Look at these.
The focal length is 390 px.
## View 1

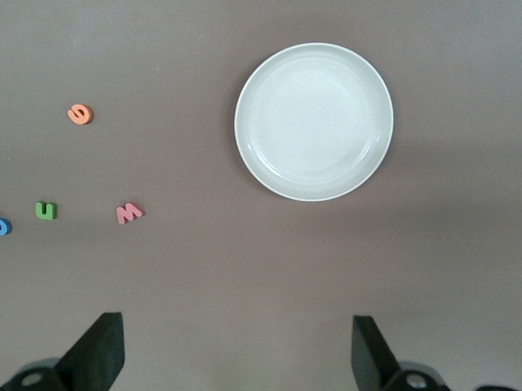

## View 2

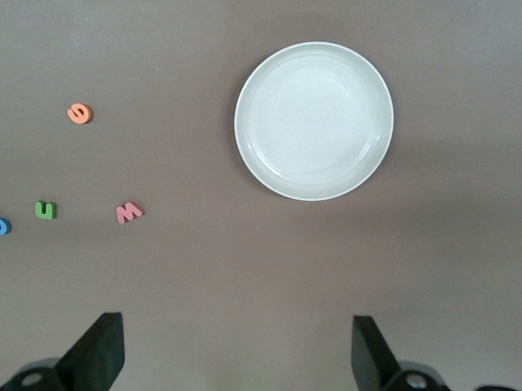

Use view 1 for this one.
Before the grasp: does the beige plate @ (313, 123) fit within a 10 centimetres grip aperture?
No.
